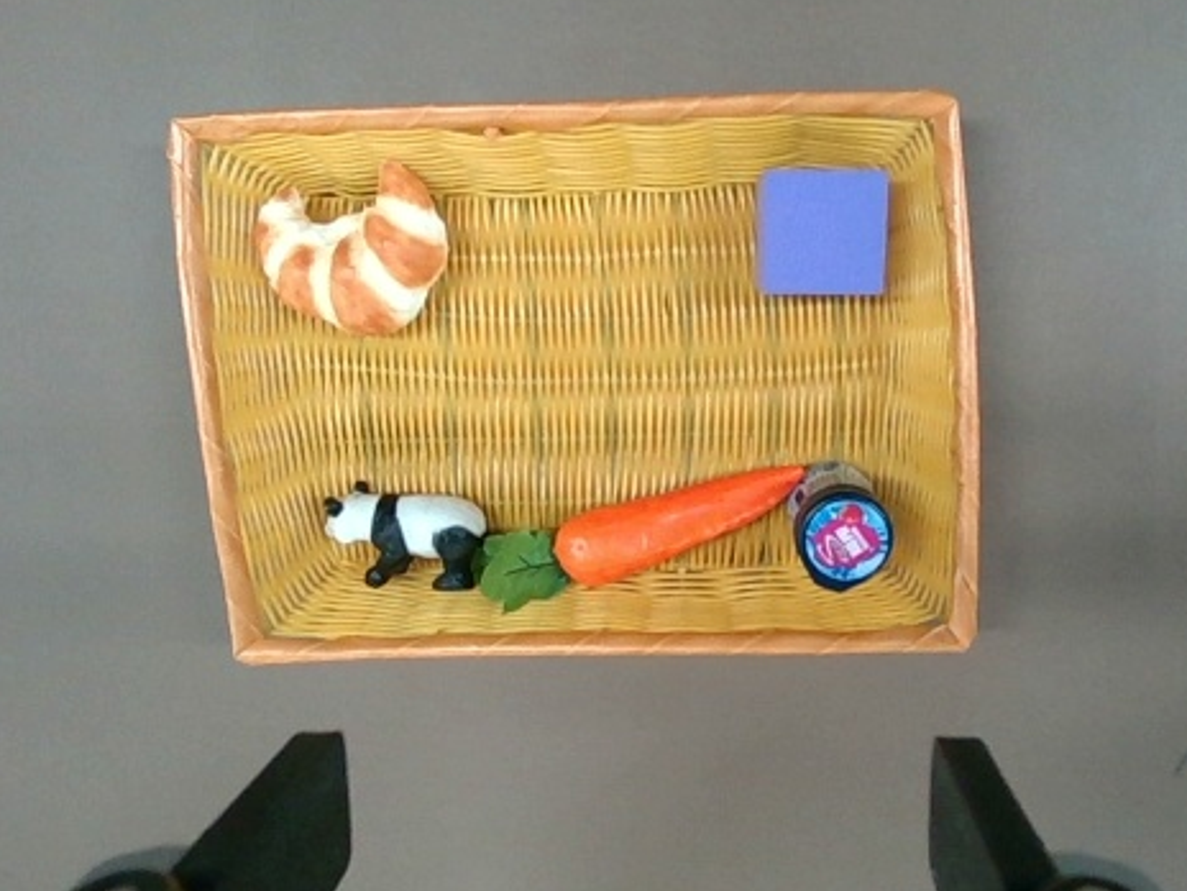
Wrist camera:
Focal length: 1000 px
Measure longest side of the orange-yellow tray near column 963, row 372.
39.7 centimetres.
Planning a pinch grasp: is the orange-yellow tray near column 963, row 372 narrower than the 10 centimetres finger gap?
No.
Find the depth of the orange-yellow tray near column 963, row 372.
49.3 centimetres.
